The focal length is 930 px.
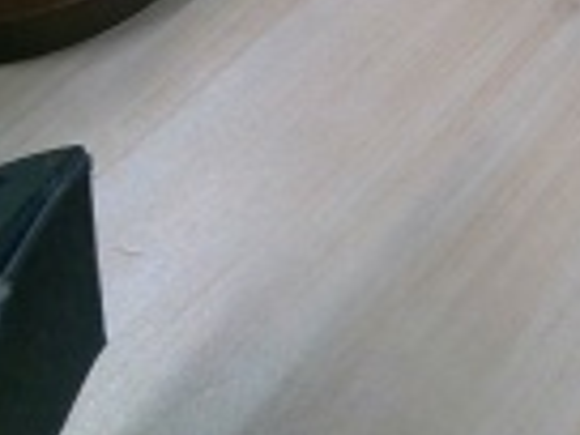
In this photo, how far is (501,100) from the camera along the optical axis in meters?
0.167

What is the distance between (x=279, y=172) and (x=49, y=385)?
0.074m

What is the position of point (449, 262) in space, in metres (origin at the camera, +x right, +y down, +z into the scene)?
(0.026, 0.007, 0.150)

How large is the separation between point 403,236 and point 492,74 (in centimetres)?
4.0

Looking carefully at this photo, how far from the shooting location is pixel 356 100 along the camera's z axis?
0.163 meters

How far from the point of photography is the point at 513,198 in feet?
0.518

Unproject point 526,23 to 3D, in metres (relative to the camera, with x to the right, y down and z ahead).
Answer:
(0.047, -0.038, 0.178)

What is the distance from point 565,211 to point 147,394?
0.076 meters

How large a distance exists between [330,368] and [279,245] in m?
0.021

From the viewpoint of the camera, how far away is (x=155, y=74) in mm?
159

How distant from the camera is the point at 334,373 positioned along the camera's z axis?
139mm

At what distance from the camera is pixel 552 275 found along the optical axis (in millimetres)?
152

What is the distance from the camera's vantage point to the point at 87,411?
0.132 meters

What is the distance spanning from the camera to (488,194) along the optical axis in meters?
0.157

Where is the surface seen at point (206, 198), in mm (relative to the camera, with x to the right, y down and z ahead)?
(-13, -3, 149)

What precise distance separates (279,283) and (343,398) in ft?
0.066

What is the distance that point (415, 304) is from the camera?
0.478 ft

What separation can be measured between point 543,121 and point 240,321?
0.224 ft
